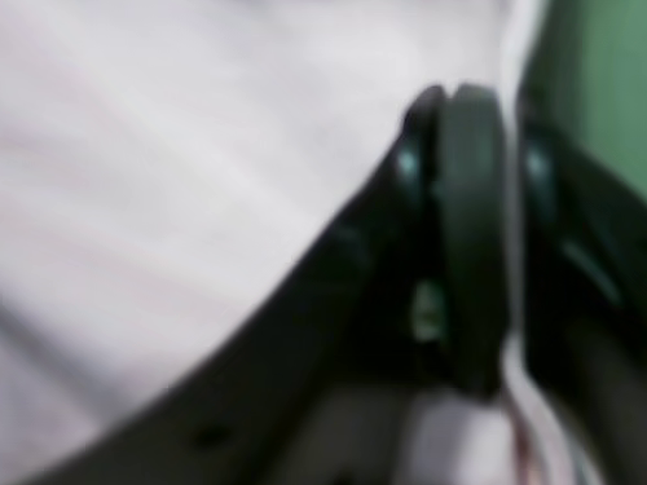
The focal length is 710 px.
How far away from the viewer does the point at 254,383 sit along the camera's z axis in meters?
0.069

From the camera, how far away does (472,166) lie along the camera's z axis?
0.093 m

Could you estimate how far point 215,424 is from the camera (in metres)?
0.065

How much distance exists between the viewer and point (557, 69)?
10.9 centimetres

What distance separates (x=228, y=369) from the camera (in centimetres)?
7.2

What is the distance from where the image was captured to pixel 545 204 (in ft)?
0.293

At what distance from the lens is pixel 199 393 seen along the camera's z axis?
69mm

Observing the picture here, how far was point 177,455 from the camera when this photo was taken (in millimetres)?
62

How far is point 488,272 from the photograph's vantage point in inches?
3.66
